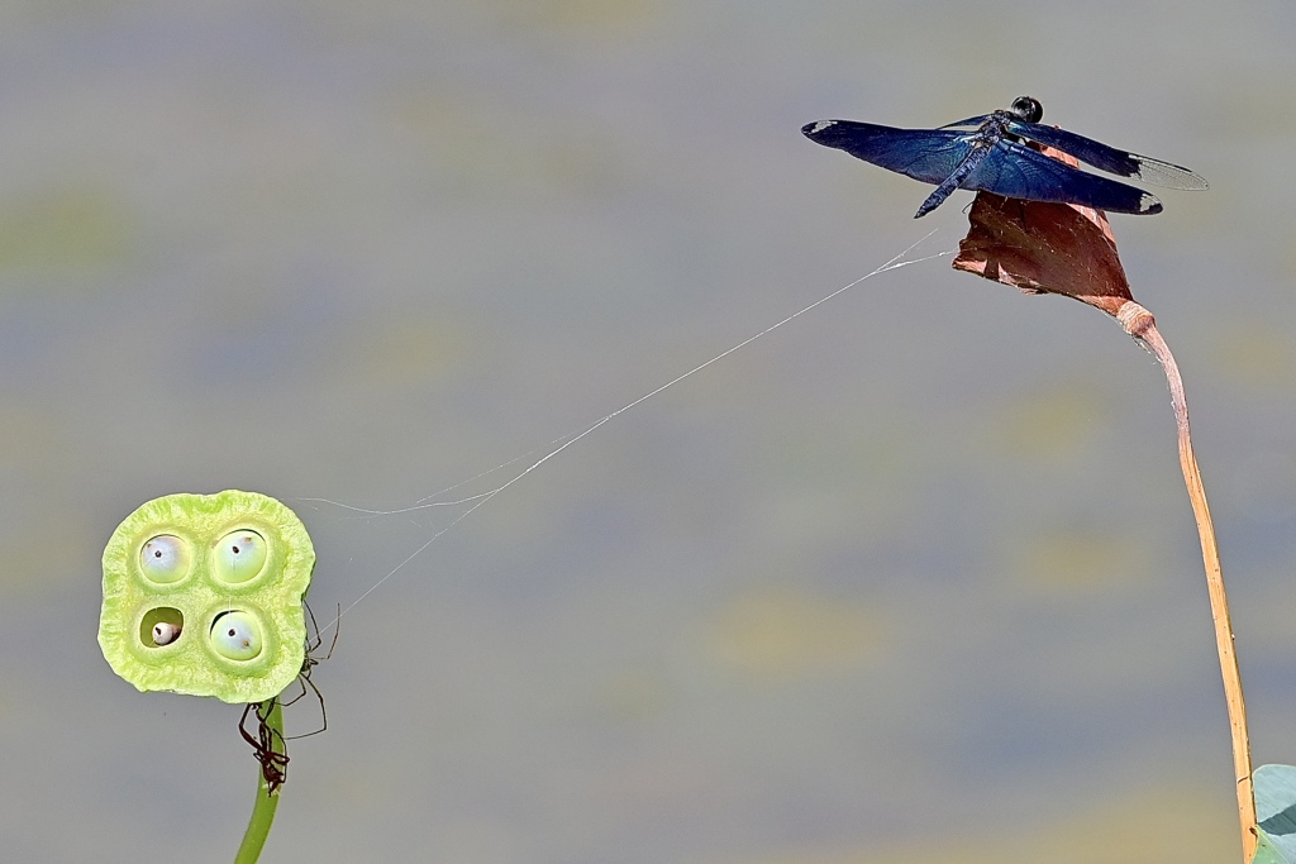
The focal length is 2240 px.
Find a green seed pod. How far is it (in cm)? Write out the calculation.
Location: (208, 596)
Edges: (104, 655), (309, 536)
Apparent span = √((309 - 104)² + (655 - 536)²) = 237 px
True span ≈ 3.7 cm
Distance = focal length · true span / apparent span = 2240 · 3.7 / 237 = 35.0 cm
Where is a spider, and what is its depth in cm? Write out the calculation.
Location: (275, 739)
Edges: (261, 774), (339, 604)
Apparent span = √((339 - 261)² + (774 - 604)²) = 187 px
True span ≈ 3.0 cm
Distance = focal length · true span / apparent span = 2240 · 3.0 / 187 = 35.9 cm
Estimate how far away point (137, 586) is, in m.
0.359
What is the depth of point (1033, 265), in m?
0.391
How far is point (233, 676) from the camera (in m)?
0.347
